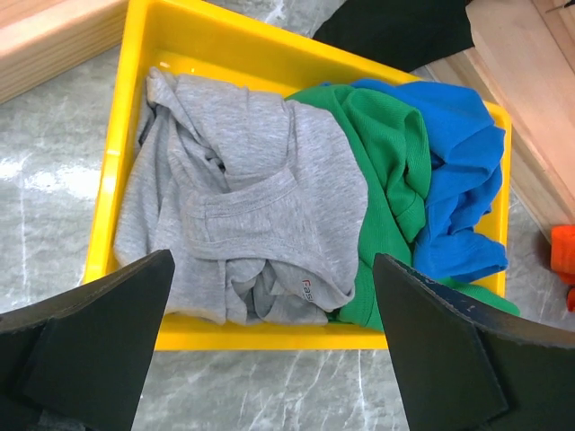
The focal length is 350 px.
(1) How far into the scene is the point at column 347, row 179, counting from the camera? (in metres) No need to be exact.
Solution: about 0.25 metres
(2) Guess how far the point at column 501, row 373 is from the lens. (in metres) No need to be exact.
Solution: about 0.06 metres
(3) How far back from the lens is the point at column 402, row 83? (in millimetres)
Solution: about 315 millimetres
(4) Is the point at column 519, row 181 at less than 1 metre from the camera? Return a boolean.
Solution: true
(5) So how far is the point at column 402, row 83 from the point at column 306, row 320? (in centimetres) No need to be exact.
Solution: about 22 centimetres
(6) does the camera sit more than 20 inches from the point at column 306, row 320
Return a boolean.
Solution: false
